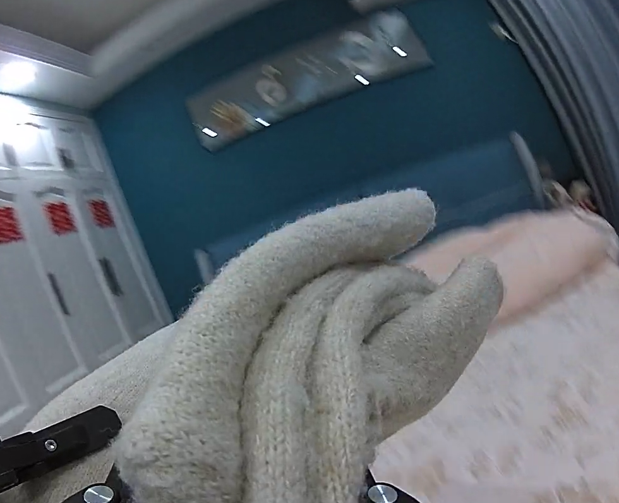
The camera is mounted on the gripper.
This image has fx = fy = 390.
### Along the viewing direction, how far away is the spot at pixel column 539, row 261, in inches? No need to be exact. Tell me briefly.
The spot at pixel column 539, row 261 lies at roughly 49 inches from the camera.

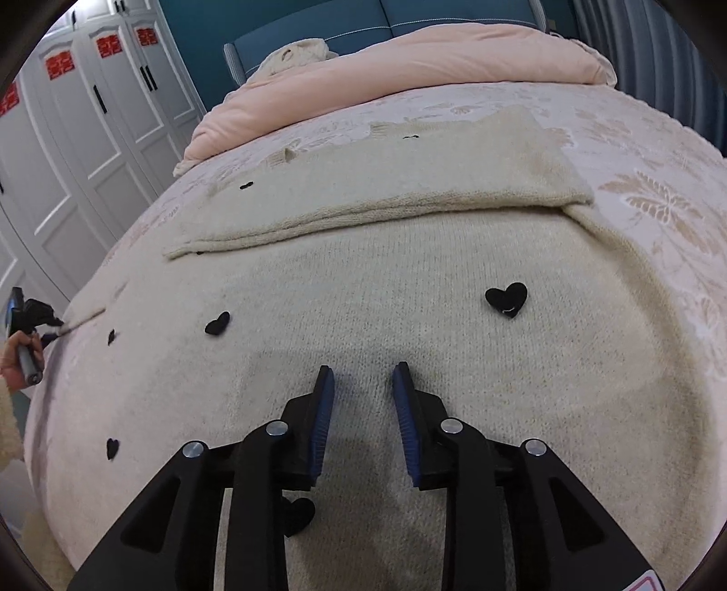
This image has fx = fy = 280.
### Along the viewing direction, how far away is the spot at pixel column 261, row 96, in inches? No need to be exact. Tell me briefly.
The spot at pixel column 261, row 96 lies at roughly 25 inches from the camera.

